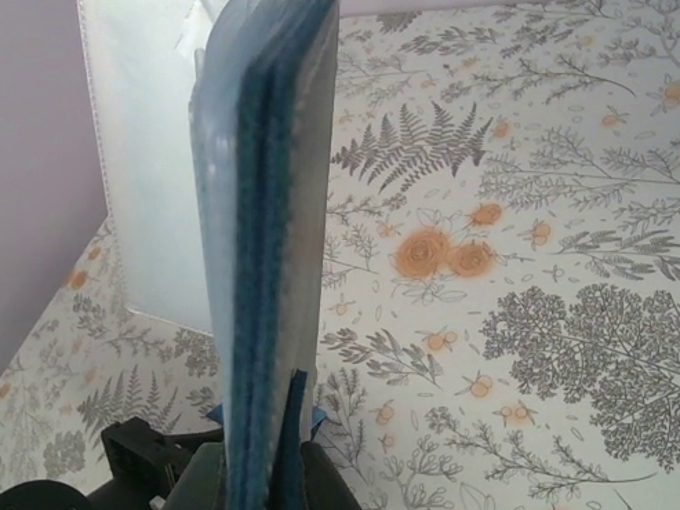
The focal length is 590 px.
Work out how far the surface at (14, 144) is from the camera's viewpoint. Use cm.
69 cm
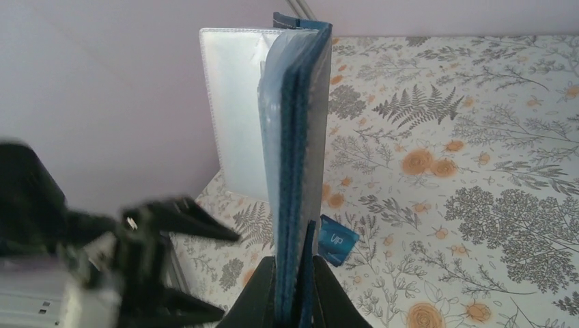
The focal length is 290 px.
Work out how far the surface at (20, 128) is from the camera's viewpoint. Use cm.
58 cm
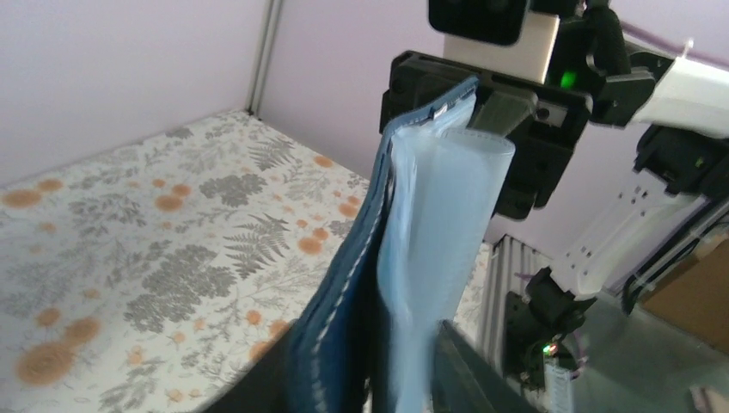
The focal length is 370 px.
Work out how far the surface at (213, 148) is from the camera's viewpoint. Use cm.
76 cm
